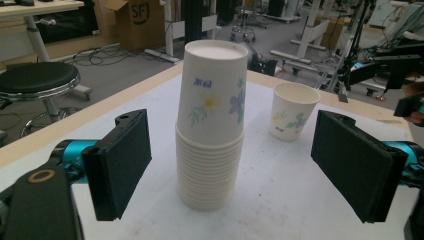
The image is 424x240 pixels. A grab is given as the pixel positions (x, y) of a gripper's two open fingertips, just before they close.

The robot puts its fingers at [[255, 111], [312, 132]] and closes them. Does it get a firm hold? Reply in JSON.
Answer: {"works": false, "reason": "slips"}

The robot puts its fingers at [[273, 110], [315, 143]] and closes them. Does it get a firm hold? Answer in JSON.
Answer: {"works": false, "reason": "finger_hits_object"}

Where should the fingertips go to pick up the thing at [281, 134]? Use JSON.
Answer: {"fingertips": [[264, 100], [319, 116]]}

